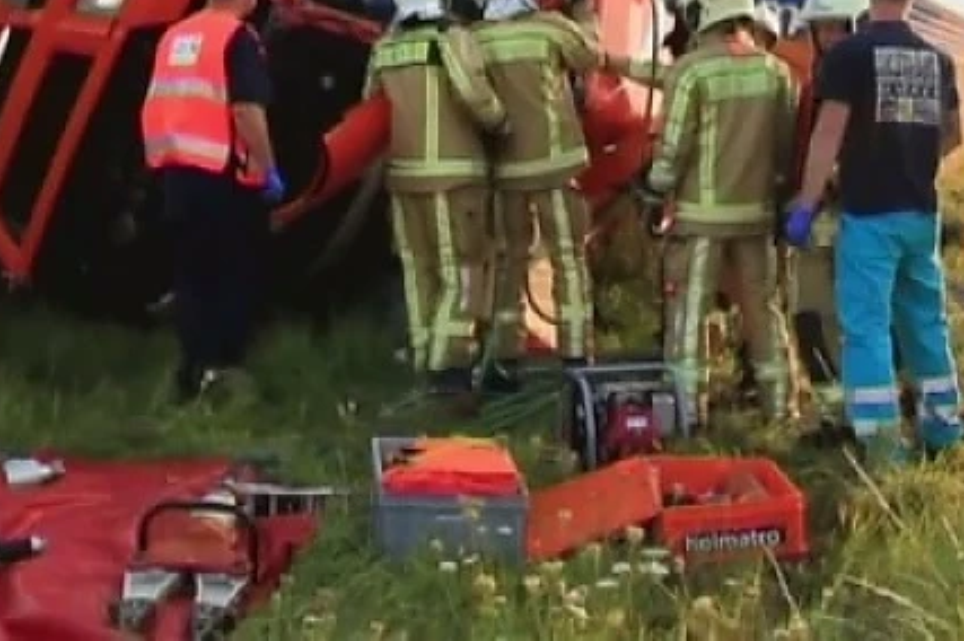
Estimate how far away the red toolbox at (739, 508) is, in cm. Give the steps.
Edges: (650, 524), (808, 526)
Physical size ≈ 38.3 cm
Size in the image = √((808 - 650)² + (526 - 524)²) = 158 px
Focal length ≈ 2250 px
Distance = focal length · physical size / size in the image = 2250 · 38.3 / 158 = 545.4 cm
